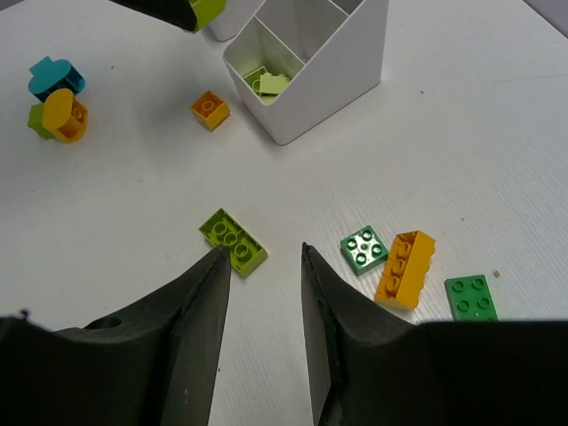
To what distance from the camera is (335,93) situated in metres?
0.403

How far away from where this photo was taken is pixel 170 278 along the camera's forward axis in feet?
1.267

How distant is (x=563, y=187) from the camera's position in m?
0.353

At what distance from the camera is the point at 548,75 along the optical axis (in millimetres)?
403

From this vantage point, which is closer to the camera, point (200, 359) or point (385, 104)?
point (200, 359)

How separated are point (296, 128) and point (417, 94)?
0.456ft

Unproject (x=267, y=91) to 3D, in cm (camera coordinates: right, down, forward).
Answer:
(-1.7, -12.5, 39.7)

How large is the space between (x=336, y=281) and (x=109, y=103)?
495 mm

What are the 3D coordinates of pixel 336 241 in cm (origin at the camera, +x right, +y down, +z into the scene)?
(5.0, 2.7, 37.1)

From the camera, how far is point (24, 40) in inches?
23.55

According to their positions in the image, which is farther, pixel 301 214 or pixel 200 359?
pixel 301 214

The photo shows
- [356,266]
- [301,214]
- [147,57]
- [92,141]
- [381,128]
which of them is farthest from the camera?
[147,57]

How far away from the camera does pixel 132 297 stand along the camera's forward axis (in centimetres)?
38.5

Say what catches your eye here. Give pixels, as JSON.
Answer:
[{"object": "lime lego", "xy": [232, 242]}]

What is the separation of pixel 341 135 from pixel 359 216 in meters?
0.097

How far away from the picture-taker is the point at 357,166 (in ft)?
1.314

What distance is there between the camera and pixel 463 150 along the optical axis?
386 mm

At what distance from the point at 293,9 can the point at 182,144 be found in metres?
0.194
